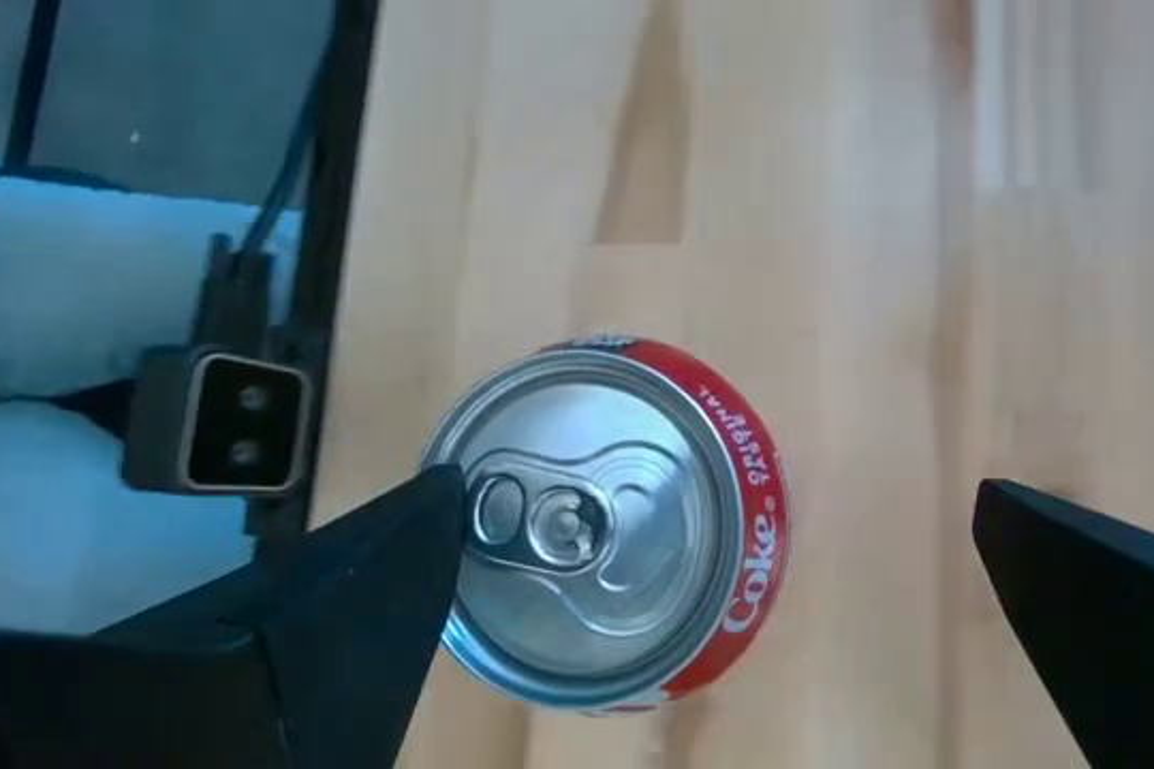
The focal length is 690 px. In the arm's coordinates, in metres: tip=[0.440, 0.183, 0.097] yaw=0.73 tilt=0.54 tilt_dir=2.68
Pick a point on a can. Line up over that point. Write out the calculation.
Can: pixel (610, 445)
Going straight down, the gripper lands at: (738, 503)
Gap right in the picture ≈ -0.019 m
Gap up in the picture ≈ 0.009 m
Picture right, in the arm's axes = (cos(yaw), sin(yaw)) = (cos(0.73), sin(0.73)) = (0.745, 0.667)
Picture up, in the arm's axes = (-sin(yaw), cos(yaw)) = (-0.667, 0.745)
Move = gap right × picture right + gap up × picture up = -0.019 × (0.745, 0.667) + 0.009 × (-0.667, 0.745) = (-0.020, -0.006) m
Target = tip + move = (0.440, 0.183) + (-0.020, -0.006) = (0.420, 0.177) m
Distance to move = √((-0.020)² + (-0.006)²) = 0.021 m
Lined up already (within 0.02 m)? 0.021 ≥ 0.02, so no
